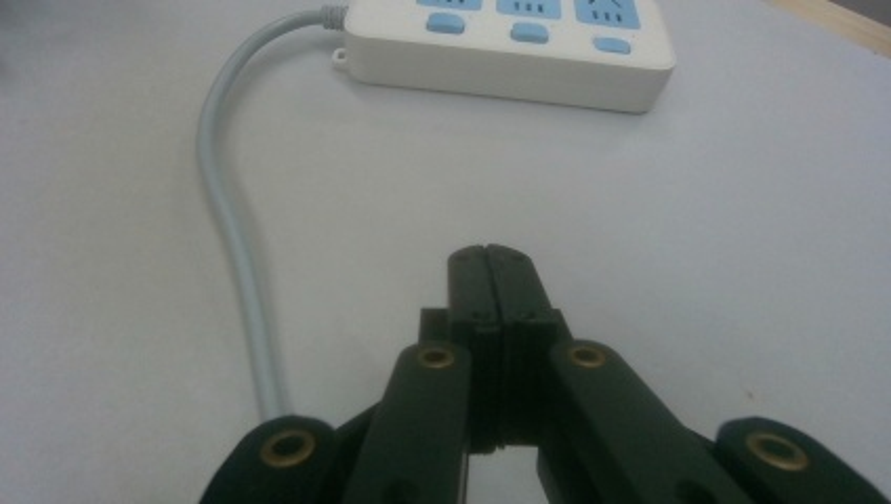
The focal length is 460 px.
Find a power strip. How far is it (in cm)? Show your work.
Pixel: (581, 53)
Edge pixels: (335, 56), (673, 56)
Size in the image = 673 - 335 = 338 px
True size ~ 17.6 cm
Depth = focal length * true size / size in the image = 460 * 17.6 / 338 = 24.0 cm
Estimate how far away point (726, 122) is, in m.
0.248
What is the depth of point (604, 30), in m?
0.235
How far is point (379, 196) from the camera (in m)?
0.203
